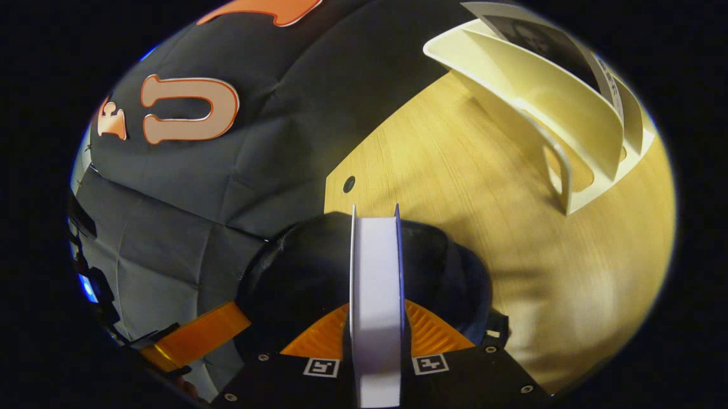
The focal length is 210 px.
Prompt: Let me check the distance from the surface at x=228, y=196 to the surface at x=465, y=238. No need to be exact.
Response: approx. 745 mm

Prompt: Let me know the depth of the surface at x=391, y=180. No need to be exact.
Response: approx. 495 mm

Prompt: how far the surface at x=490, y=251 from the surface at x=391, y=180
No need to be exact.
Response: approx. 306 mm

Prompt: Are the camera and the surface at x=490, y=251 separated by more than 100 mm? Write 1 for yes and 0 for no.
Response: 1

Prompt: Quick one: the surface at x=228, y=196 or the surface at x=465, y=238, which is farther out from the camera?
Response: the surface at x=228, y=196

